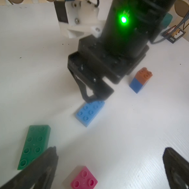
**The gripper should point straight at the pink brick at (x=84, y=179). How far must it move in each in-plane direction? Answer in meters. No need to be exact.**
Adjust 0.04 m to the left and 0.11 m down.

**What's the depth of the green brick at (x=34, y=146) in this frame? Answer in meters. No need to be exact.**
Around 0.18 m.

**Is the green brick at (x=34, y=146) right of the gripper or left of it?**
Left!

